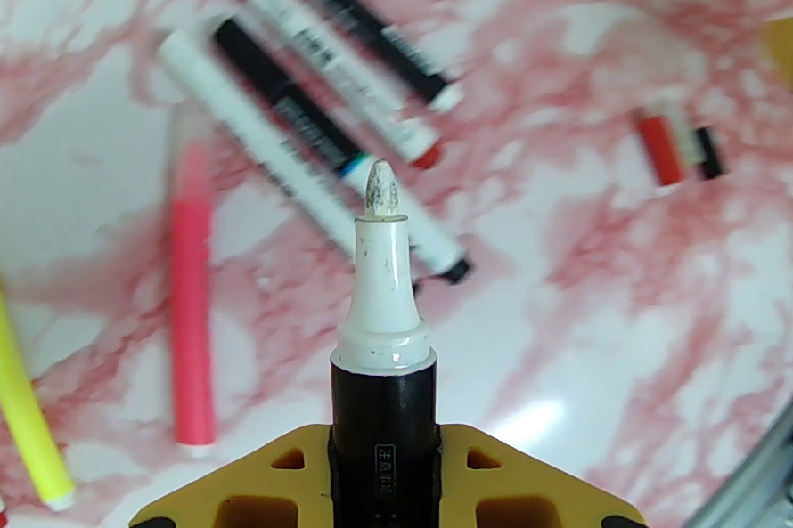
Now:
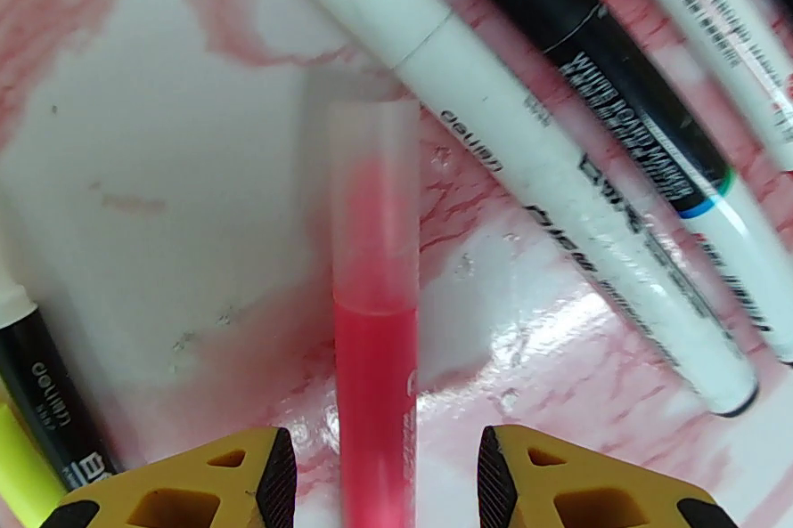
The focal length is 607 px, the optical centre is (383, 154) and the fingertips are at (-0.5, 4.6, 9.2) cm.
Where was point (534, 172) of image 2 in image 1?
[262, 146]
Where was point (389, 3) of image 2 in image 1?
[203, 76]
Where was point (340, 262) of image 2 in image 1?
[178, 184]
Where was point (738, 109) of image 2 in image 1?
[378, 133]
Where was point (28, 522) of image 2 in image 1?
out of view
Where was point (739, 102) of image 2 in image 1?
[376, 129]
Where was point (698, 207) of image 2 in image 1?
[345, 171]
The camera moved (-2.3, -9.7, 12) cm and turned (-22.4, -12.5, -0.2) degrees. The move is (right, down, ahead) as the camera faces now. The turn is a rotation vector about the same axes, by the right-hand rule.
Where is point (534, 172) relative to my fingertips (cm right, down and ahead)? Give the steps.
In image 1: (262, 146)
Lens distortion: small
With the camera's turn undone = (262, 146) rotated by (22.4, 12.5, 0.2) degrees = (394, -104)
Disparity in y = -104 - 172 = -276 px
Pixels from centre = -104 - 154 = -258 px
Depth = (focal length * move down - pixels from centre * move ahead) / disparity = (607 * (-9.7) - (-258) * 12) / (-276) = (-5887.9 - (-3096)) / (-276) = -2791.9 / (-276) = 10.1 cm
Right of the camera = (x - centre x) * depth / focal length = (534 - 383) * 10.1 / 607 = 2.5 cm
Down from the camera = (y - centre y) * depth / focal length = (172 - 154) * 10.1 / 607 = 0.3 cm
Offset = (right, down, depth) - fingertips = (2.5, 0.3, 10.1) - (-0.5, 4.6, 9.2) = (3.0, -4.3, 0.9) cm
If I closed now, would that point be between the fingertips? no
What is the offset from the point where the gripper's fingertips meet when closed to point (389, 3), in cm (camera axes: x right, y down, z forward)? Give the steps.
In image 1: (203, 76)
Lens distortion: small
With the camera's turn undone = (203, 76) rotated by (22.4, 12.5, 0.2) degrees = (328, -184)
Disparity in y = -184 - 3 = -187 px
Pixels from centre = -184 - 154 = -338 px
Depth = (focal length * move down - pixels from centre * move ahead) / disparity = (607 * (-9.7) - (-338) * 12) / (-187) = (-5887.9 - (-4056)) / (-187) = -1831.9 / (-187) = 9.8 cm
Right of the camera = (x - centre x) * depth / focal length = (389 - 383) * 9.8 / 607 = 0.1 cm
Down from the camera = (y - centre y) * depth / focal length = (3 - 154) * 9.8 / 607 = -2.4 cm
Offset = (right, down, depth) - fingertips = (0.1, -2.4, 9.8) - (-0.5, 4.6, 9.2) = (0.6, -7.0, 0.6) cm
If I closed now, would that point be between the fingertips? no
